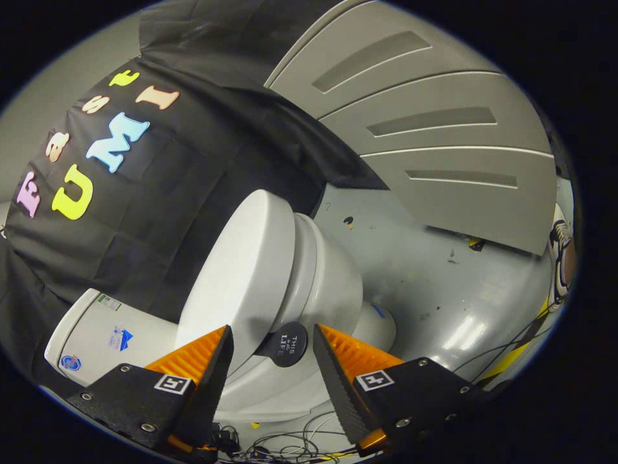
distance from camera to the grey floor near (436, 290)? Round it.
That's 17 in.
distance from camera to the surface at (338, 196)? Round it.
That's 38 in.
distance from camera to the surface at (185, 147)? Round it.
That's 33 in.
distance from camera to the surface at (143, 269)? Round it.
That's 31 in.
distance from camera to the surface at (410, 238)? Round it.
That's 22 in.
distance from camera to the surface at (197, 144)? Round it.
That's 34 in.
